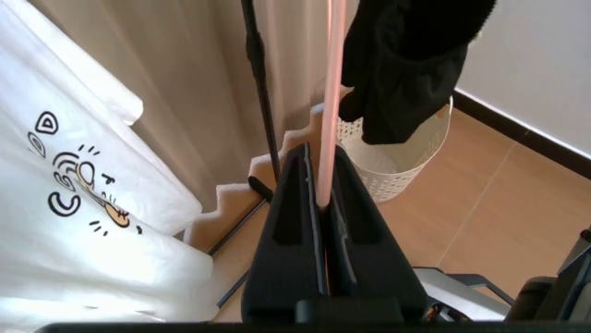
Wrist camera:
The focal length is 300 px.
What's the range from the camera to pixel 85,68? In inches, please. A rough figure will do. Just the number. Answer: 19
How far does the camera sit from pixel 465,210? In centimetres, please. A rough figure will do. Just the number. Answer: 121
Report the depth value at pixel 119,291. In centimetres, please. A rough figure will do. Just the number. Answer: 39
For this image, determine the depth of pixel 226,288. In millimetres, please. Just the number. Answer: 1087
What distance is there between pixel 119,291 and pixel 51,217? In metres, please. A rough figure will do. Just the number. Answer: 0.13
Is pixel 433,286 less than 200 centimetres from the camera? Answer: Yes
